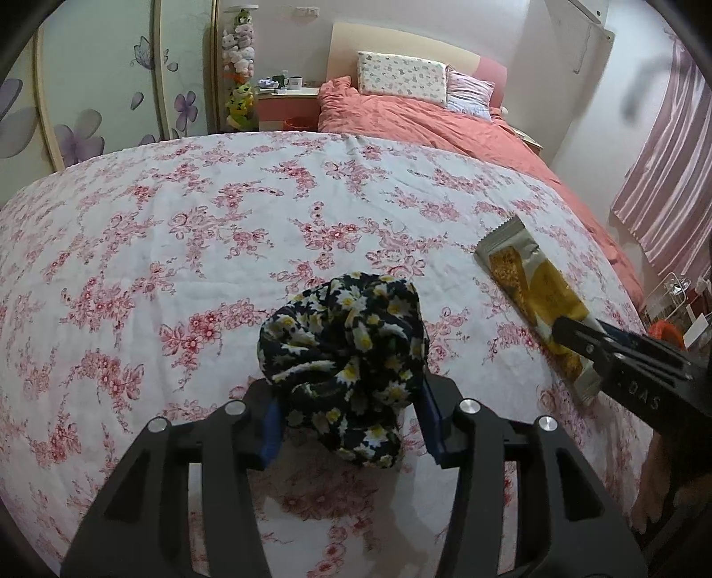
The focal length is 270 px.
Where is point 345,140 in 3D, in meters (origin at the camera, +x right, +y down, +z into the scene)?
(-0.012, -0.179, 0.292)

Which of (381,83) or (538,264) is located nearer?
(538,264)

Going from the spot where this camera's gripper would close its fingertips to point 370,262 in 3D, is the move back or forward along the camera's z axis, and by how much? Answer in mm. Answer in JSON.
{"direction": "forward", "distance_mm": 41}

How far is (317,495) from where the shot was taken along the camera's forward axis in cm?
8.9

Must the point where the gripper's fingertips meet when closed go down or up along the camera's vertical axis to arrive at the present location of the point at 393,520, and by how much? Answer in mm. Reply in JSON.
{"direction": "down", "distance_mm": 62}

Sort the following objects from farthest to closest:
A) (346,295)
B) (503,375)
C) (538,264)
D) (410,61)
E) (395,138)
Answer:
(410,61)
(395,138)
(538,264)
(503,375)
(346,295)

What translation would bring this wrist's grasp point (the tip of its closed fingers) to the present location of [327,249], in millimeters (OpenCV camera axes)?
(-18, -62, 44)

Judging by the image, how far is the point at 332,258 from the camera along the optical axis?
169 mm

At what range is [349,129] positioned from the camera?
100.2cm

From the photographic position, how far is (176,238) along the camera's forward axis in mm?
162

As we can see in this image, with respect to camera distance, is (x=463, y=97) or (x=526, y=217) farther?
(x=463, y=97)

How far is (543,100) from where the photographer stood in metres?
1.684

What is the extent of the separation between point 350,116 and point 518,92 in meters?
1.898

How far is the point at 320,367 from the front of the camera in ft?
0.294

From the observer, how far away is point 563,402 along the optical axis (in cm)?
12.6

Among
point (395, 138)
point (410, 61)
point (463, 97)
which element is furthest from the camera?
point (463, 97)

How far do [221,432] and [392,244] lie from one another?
0.156 m

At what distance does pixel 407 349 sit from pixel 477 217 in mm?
190

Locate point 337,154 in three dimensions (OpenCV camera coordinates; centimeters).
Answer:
(-1.8, -14.4, 26.2)

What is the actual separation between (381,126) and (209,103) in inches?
56.36

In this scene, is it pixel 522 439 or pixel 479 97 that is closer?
pixel 522 439

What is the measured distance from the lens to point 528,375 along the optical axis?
0.446 feet

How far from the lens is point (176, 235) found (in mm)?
164

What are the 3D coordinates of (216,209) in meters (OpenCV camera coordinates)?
(-0.107, -0.063, 0.185)

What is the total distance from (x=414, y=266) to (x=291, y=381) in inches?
4.59

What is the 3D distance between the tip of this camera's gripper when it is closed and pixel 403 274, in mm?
67

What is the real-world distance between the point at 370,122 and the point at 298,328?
4.068 ft
